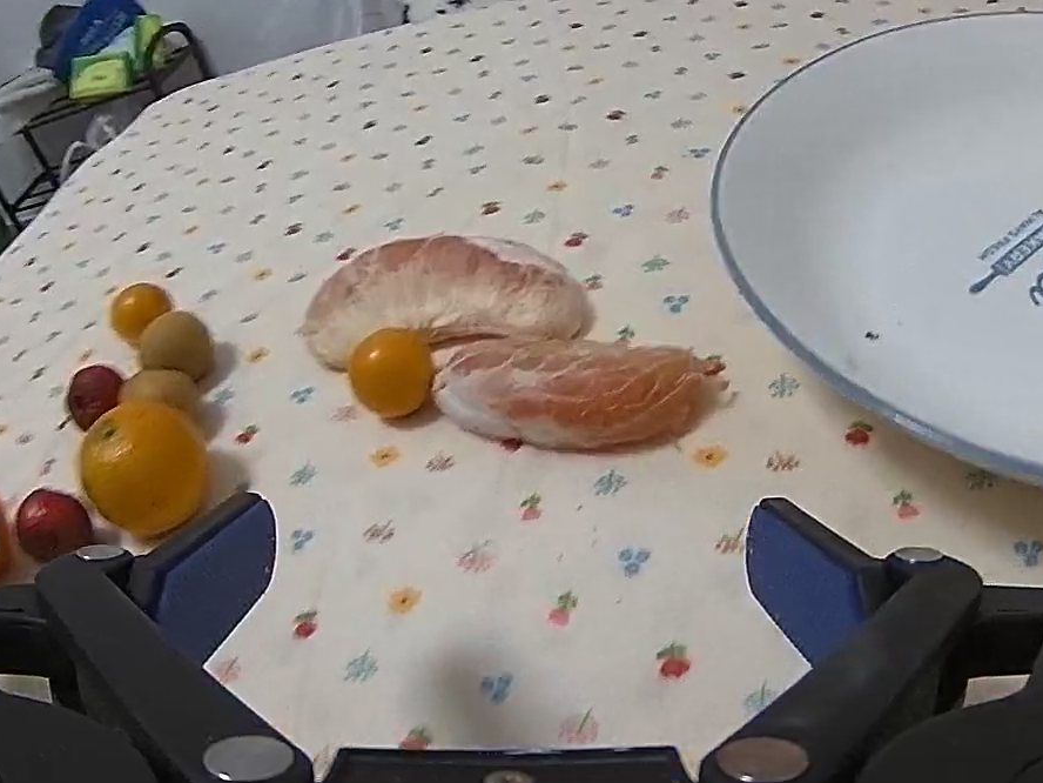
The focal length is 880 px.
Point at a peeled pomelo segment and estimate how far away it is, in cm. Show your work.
Location: (551, 393)
Edges: (570, 449), (574, 341)
Size in the image = sqrt((574 - 570)^2 + (449 - 341)^2) = 108 px
True size ≈ 2.7 cm
Distance from the camera = focal length * true size / size in the image = 880 * 2.7 / 108 = 22.0 cm
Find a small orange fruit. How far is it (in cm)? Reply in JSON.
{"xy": [140, 456], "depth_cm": 22.0}
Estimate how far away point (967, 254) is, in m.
0.22
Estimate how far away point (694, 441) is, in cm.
21.0
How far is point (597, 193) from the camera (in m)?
0.31
